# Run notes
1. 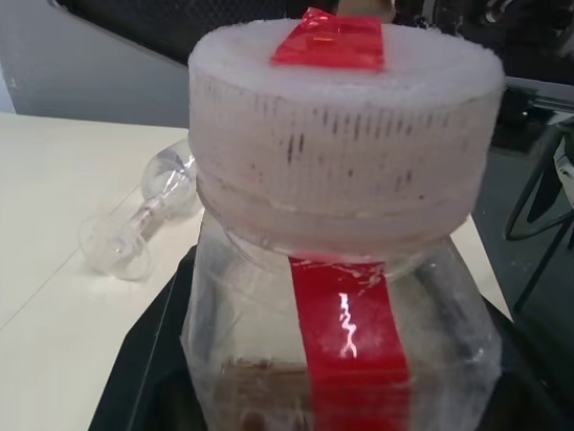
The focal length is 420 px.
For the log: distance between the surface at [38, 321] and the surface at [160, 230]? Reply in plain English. The surface at [38, 321] and the surface at [160, 230] are 13.0 cm apart.
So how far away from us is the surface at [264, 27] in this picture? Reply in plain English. The surface at [264, 27] sits 7.1 cm from the camera.
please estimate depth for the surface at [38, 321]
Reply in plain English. The depth of the surface at [38, 321] is 30.7 cm.
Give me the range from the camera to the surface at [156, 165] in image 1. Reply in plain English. The range from the camera to the surface at [156, 165] in image 1 is 40.8 cm.
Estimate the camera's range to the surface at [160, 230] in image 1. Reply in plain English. The distance from the camera to the surface at [160, 230] in image 1 comes out to 39.7 cm.
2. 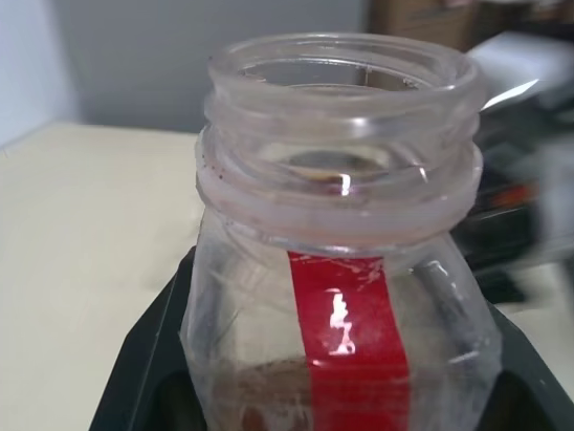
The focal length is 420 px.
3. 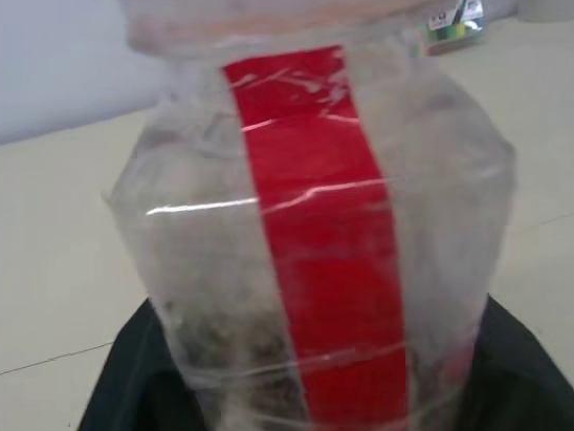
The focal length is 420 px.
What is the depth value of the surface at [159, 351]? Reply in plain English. The z-distance from the camera to the surface at [159, 351] is 6.3 cm.
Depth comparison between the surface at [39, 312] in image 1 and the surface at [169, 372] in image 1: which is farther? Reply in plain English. When the surface at [39, 312] in image 1 and the surface at [169, 372] in image 1 are compared by camera distance, the farther is the surface at [39, 312] in image 1.
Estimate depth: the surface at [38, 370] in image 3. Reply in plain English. The distance between the lens and the surface at [38, 370] in image 3 is 20.1 cm.
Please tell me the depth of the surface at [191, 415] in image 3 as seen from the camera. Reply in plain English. From the lens, the surface at [191, 415] in image 3 is about 6.6 cm away.
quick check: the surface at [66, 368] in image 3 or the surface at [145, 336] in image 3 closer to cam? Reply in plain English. Of the surface at [66, 368] in image 3 and the surface at [145, 336] in image 3, nearest the camera position is the surface at [145, 336] in image 3.
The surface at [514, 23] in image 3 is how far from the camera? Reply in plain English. Seen from the camera, the surface at [514, 23] in image 3 lies at a depth of 49.8 cm.
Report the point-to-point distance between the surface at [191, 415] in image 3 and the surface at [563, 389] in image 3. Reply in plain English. A string stretched from the surface at [191, 415] in image 3 to the surface at [563, 389] in image 3 would measure 5.8 cm.
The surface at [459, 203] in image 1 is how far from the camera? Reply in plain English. The scene depth at the surface at [459, 203] in image 1 is 6.3 cm.
